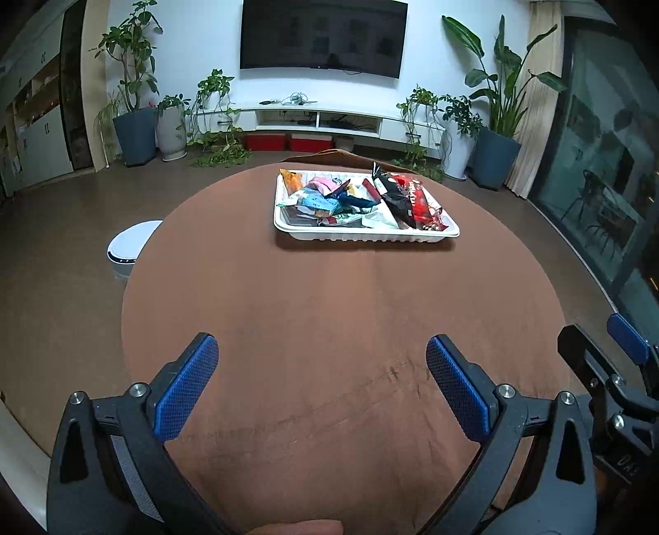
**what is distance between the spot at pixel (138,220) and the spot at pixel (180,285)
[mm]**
About 1212 millimeters

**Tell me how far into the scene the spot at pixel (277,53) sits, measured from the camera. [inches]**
About 56.2 inches

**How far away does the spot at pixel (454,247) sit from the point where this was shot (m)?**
About 0.348 meters

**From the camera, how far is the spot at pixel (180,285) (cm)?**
About 25.2 centimeters

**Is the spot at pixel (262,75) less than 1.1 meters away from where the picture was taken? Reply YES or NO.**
NO

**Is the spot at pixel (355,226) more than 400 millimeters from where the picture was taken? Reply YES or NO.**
NO

